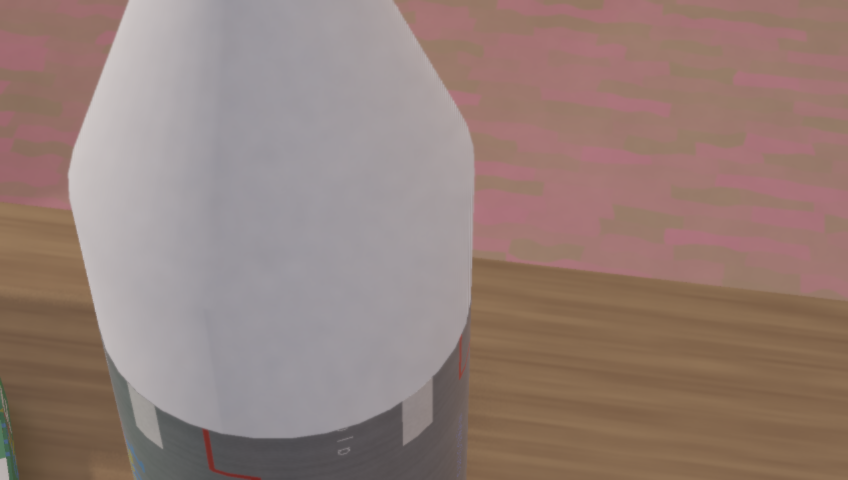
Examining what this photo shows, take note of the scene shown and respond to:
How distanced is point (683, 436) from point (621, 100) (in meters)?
1.367

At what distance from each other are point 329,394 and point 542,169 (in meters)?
1.468

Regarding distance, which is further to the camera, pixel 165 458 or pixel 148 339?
pixel 165 458

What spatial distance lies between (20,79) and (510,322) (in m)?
1.442

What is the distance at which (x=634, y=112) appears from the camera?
5.956 ft

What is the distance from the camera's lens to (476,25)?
1.922 metres

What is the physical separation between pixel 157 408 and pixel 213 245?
50mm

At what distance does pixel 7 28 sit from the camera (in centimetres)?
192.1

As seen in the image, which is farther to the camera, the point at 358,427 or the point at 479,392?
the point at 479,392

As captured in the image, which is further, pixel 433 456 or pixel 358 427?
pixel 433 456

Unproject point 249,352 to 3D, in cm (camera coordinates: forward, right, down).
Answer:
(28.5, -3.1, 2.0)

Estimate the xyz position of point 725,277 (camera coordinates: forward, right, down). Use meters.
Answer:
(1.643, 0.307, 0.038)

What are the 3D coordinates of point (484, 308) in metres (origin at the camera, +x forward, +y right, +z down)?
(0.524, 0.020, 0.022)

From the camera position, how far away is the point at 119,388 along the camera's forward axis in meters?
0.321

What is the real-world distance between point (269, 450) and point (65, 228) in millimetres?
264

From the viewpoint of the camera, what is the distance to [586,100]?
1.830 m

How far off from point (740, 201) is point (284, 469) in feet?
4.779

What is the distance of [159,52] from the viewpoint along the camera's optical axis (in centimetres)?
26.4

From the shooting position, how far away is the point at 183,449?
0.314 meters

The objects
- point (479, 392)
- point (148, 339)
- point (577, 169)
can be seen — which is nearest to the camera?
point (148, 339)

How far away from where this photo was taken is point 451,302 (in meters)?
0.306

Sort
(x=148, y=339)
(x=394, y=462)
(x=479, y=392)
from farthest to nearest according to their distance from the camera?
(x=479, y=392) > (x=394, y=462) > (x=148, y=339)

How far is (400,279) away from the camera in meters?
0.284
